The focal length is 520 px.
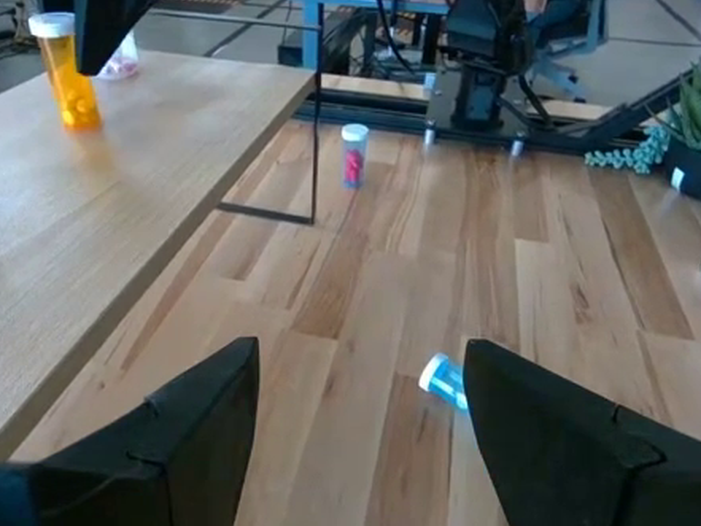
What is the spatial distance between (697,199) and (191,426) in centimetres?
66.2

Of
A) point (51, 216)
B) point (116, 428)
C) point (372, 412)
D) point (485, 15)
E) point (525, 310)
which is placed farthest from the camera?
point (485, 15)

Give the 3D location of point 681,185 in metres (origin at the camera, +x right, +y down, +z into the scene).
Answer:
(0.364, -0.086, 0.585)

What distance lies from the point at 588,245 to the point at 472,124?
0.23 metres

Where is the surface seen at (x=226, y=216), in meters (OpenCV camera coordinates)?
(-0.124, -0.045, 0.507)

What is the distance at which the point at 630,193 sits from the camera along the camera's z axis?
588 mm

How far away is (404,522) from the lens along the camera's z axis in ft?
0.92

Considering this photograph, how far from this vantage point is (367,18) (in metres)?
2.62

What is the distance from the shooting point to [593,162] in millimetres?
634

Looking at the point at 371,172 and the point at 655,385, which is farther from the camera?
the point at 371,172

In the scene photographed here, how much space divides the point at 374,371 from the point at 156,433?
30.7cm

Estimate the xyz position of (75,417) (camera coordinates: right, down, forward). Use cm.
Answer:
(-17.5, 9.8, 31.5)

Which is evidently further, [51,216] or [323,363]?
[323,363]

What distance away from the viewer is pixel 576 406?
7.6cm

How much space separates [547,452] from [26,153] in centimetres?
31.1

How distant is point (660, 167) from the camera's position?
24.27 inches

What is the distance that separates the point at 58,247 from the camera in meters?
0.22

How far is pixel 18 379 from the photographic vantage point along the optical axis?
16.1cm

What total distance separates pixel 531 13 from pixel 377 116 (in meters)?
0.21

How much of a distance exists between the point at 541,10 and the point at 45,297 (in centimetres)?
57.7

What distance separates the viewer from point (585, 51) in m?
0.56

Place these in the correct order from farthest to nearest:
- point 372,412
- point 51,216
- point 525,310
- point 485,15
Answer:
point 485,15 → point 525,310 → point 372,412 → point 51,216

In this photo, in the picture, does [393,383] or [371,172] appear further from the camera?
[371,172]
